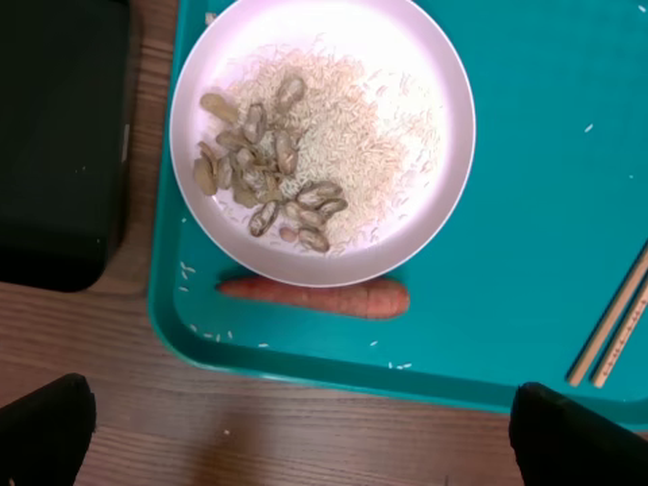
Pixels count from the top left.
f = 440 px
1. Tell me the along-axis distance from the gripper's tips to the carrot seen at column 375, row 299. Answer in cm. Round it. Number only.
17
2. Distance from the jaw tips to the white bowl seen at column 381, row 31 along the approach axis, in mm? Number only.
227
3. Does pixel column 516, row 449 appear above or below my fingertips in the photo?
Below
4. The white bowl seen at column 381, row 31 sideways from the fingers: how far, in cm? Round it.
right: 5
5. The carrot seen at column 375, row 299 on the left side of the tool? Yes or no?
No
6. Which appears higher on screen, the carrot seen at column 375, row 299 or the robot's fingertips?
The carrot seen at column 375, row 299
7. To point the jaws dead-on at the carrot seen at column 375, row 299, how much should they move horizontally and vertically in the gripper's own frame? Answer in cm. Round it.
right: 5 / down: 9
